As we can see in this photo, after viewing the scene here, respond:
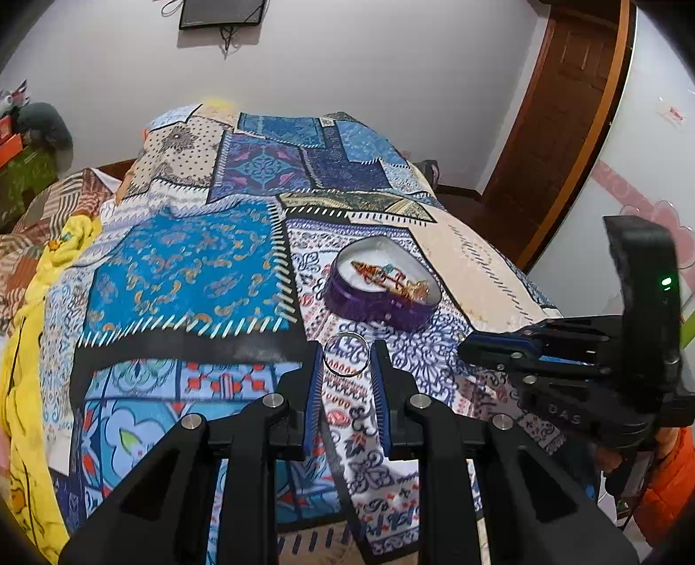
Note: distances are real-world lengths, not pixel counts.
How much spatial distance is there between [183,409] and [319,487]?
0.315 ft

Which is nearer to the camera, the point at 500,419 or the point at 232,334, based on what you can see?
the point at 500,419

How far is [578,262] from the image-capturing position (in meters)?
0.874

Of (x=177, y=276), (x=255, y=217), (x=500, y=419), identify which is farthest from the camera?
(x=255, y=217)

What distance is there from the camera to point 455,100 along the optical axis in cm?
140.9

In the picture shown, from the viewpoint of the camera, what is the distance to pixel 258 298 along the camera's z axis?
0.222m

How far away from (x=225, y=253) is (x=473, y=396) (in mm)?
270

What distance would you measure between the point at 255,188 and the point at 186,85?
1101 mm

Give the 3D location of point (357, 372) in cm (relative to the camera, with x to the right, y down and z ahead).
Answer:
(0.7, 6.6, 19.0)

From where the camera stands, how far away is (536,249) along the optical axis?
41.46 inches

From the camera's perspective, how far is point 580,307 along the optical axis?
87.8 cm

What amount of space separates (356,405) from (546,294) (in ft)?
4.266

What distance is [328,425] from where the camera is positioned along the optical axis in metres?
0.167

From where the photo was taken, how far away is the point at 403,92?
4.276 feet

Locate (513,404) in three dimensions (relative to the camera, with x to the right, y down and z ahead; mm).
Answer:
(138, 102, 178)

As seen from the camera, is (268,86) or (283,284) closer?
(283,284)

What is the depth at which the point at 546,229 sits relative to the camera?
0.982 m

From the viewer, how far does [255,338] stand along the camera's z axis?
0.193m

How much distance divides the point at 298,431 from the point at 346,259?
17.4cm

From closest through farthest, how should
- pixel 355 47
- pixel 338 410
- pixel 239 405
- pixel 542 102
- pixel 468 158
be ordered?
pixel 239 405 < pixel 338 410 < pixel 355 47 < pixel 542 102 < pixel 468 158

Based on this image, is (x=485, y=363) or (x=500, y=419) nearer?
(x=500, y=419)

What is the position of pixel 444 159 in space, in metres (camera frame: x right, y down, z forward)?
(0.722, -0.909, 1.781)

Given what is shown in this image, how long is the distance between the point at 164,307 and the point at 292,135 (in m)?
0.659
